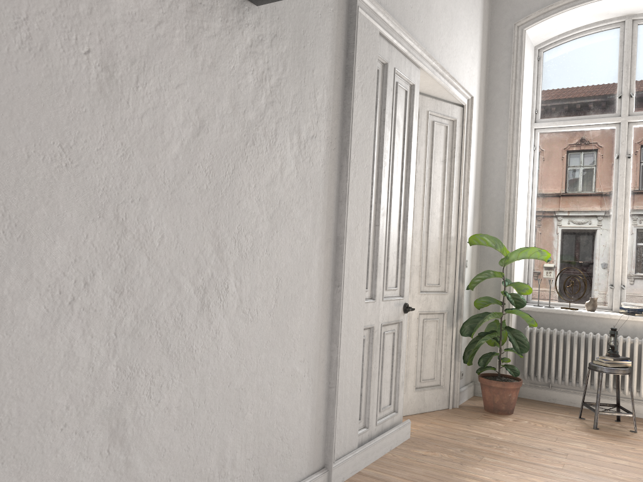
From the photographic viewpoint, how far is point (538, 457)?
3.95 meters

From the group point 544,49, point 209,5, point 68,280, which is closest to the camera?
point 68,280

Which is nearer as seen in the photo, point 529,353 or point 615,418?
point 615,418

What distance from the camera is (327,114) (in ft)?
10.1

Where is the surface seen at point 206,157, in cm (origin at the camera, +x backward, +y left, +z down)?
(-227, 47, -36)

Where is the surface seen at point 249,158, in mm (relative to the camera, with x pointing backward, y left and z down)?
(-2508, 324, -394)

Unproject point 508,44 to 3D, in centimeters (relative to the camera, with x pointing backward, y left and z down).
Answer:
(-571, -192, -206)

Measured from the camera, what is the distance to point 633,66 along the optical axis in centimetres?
555

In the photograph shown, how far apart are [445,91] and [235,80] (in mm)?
2878

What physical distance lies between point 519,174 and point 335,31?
3.20 meters

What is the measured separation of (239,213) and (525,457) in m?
2.84

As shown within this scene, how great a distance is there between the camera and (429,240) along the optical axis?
4984 millimetres

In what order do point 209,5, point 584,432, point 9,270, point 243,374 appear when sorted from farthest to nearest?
point 584,432
point 243,374
point 209,5
point 9,270

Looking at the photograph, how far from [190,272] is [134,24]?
3.05 ft

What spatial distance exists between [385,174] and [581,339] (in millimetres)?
2904

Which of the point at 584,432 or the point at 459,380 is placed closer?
the point at 584,432

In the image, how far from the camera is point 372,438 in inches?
148

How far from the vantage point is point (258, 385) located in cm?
263

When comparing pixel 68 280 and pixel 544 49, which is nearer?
pixel 68 280

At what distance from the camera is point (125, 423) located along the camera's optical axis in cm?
197

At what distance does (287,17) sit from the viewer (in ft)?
8.93

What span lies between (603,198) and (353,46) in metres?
3.69

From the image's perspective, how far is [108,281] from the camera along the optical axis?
1884mm
